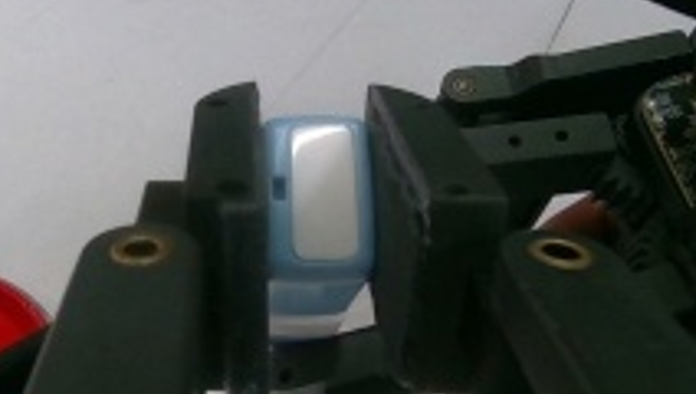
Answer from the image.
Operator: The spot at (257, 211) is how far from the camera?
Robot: Its depth is about 8.6 cm.
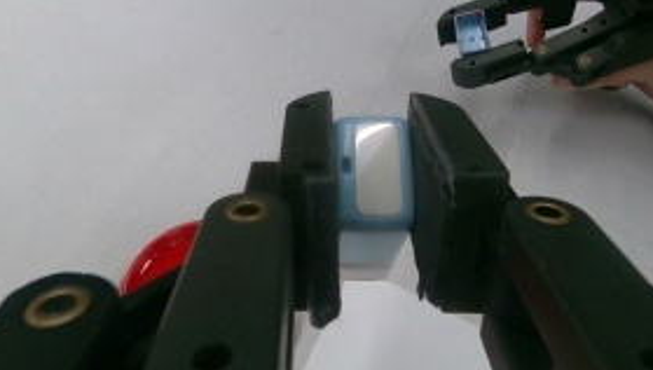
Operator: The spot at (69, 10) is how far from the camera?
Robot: Its depth is about 33.9 cm.
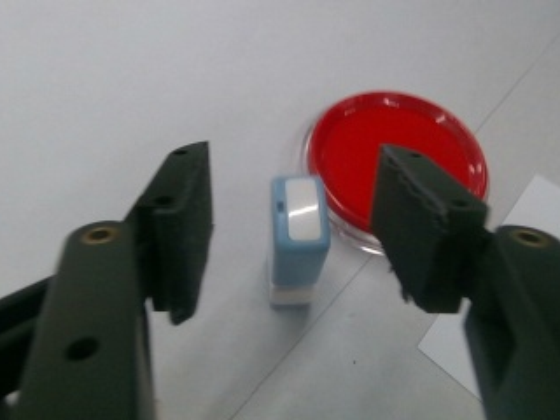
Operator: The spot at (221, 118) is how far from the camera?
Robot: Its depth is about 18.6 cm.
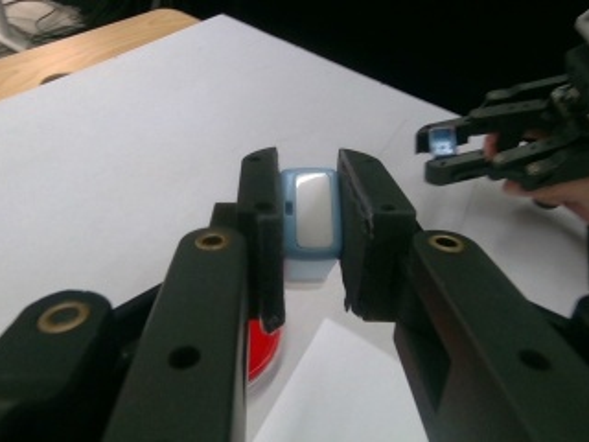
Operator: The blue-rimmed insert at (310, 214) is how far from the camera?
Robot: Its depth is about 10.5 cm.
